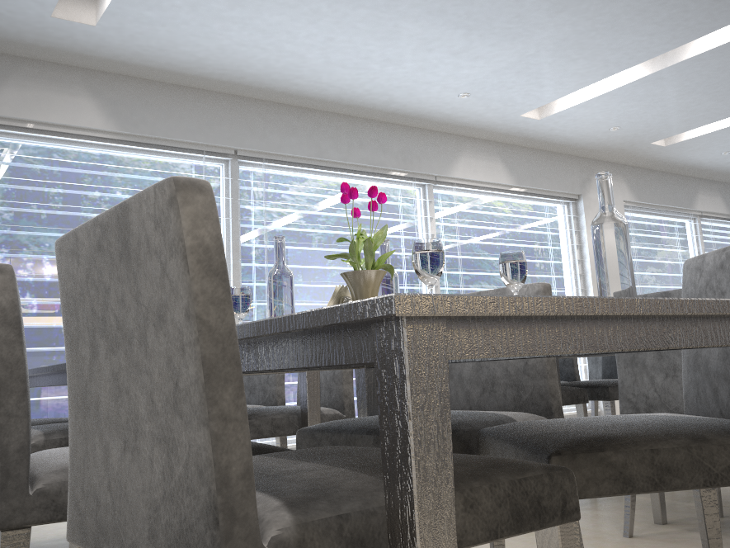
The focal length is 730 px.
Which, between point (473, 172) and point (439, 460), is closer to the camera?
point (439, 460)

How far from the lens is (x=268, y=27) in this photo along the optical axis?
4.05 m

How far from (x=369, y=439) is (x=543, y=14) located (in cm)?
325

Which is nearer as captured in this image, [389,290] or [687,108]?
[389,290]

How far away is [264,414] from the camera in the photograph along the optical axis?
91.9 inches

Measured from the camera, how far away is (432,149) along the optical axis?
596 cm

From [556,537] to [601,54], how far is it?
4.35 meters

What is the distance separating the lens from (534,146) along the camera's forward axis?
6602 millimetres

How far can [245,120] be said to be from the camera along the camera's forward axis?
5.04 m

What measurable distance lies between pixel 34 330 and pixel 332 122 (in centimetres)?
251

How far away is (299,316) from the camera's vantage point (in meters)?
0.77

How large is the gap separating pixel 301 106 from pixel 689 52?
2.70m

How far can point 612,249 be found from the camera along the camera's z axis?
1014mm

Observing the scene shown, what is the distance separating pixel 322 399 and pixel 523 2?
2534 millimetres

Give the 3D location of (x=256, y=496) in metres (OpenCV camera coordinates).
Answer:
(-0.11, 0.22, 0.73)

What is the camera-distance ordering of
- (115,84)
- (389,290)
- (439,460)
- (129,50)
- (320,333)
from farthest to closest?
(115,84), (129,50), (389,290), (320,333), (439,460)

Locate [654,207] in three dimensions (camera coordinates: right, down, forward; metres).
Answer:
(3.06, -0.70, 7.65)

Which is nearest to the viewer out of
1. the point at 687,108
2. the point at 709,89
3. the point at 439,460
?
the point at 439,460

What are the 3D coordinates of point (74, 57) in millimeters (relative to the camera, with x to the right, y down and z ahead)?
(-1734, -1293, 4312)

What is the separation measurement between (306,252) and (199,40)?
177 cm

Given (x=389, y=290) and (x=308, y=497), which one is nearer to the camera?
(x=308, y=497)

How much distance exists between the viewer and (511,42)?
4.40m

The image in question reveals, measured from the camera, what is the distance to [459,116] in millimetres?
5701
